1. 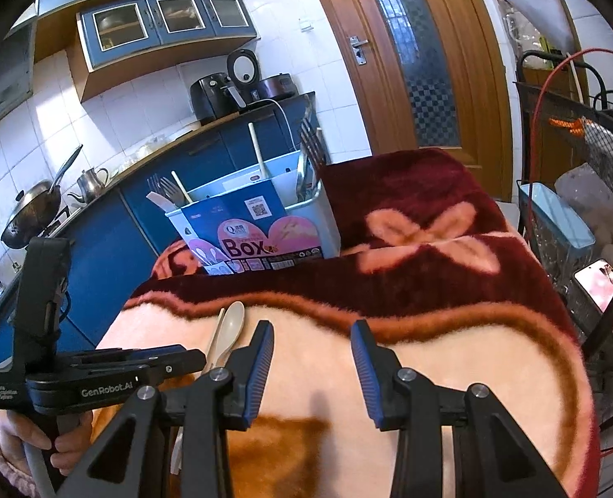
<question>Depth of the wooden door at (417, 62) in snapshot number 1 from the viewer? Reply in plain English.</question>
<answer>Approximately 95.6 centimetres.</answer>
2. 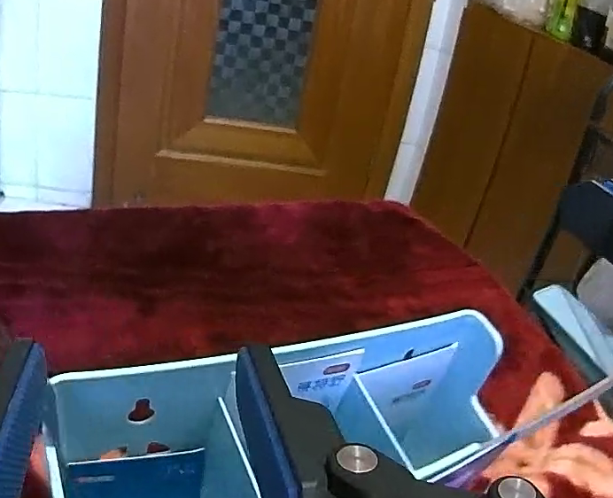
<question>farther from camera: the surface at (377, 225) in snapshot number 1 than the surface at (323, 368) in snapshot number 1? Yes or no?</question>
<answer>yes</answer>
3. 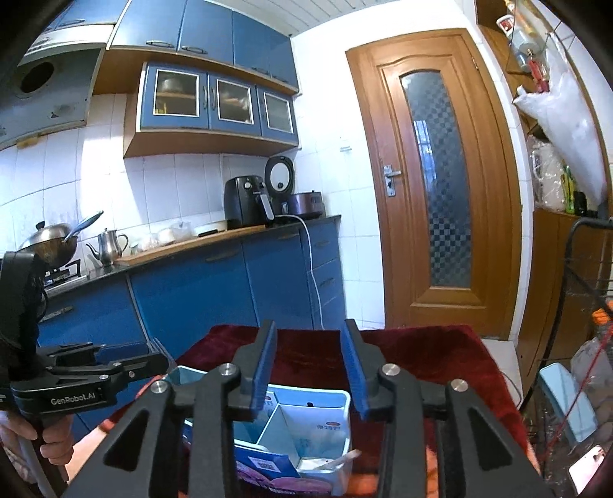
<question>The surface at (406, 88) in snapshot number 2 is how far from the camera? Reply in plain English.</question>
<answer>Looks like 148.1 centimetres.</answer>
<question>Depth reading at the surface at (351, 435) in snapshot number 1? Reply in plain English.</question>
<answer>The camera is 12.0 centimetres from the surface at (351, 435) in snapshot number 1.</answer>
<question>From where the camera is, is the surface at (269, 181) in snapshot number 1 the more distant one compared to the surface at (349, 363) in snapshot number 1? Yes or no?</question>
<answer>yes</answer>
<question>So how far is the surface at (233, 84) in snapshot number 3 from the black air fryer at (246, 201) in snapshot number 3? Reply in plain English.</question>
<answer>72.2 centimetres or so.</answer>
